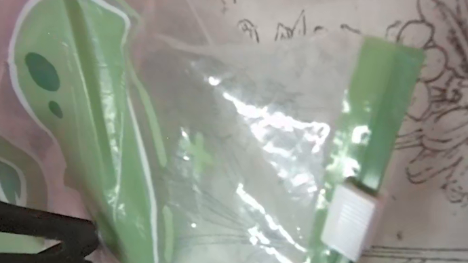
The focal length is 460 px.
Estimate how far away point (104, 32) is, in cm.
15.4
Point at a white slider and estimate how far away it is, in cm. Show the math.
Pixel: (350, 222)
Opposite edges: (334, 251), (363, 190)
Size in the image = √((363 − 334)² + (251 − 190)²) = 68 px
True size ≈ 1.5 cm
Depth = focal length × true size ÷ size in the image = 460 × 1.5 ÷ 68 = 10.1 cm
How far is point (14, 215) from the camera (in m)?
0.194
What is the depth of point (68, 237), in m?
0.201
